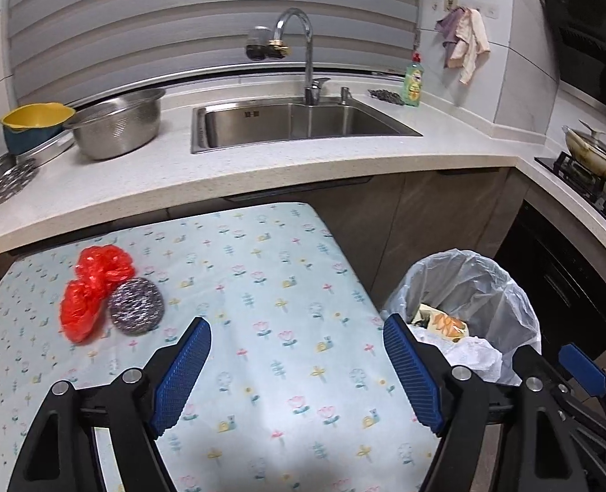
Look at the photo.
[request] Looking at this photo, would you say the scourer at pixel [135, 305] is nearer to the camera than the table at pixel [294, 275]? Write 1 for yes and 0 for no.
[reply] 1
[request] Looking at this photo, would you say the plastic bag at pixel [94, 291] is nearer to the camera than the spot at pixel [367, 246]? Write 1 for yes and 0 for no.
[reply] 1
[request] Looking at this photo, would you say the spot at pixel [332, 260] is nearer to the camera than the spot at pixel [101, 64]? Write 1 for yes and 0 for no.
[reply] 1
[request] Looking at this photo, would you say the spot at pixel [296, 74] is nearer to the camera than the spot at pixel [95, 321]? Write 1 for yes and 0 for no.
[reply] 0
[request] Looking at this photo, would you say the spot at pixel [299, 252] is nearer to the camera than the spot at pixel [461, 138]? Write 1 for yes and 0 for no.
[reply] 1
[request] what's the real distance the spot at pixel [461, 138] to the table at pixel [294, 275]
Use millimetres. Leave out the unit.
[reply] 693
